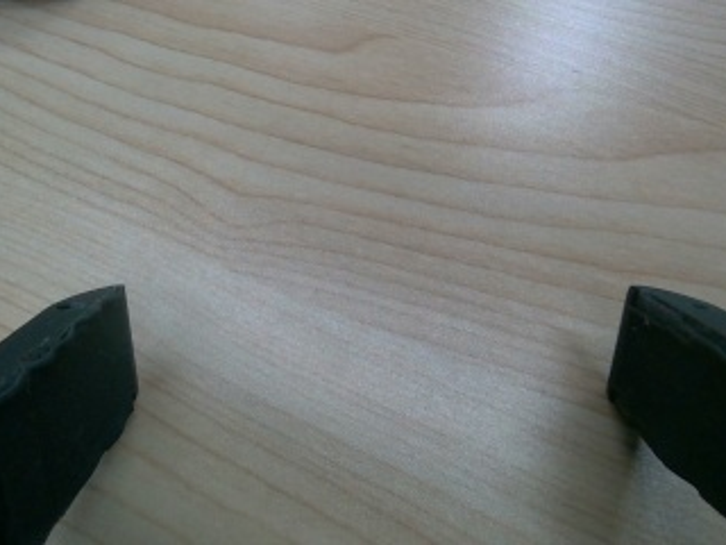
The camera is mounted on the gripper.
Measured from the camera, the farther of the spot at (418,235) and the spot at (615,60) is the spot at (615,60).
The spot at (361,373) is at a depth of 3.9 in.
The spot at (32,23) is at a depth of 5.5 in.
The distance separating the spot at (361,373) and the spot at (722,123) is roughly 4.6 in.
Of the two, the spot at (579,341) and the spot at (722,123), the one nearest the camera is the spot at (579,341).
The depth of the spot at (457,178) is 4.8 in.
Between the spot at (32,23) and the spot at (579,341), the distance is 6.7 in.
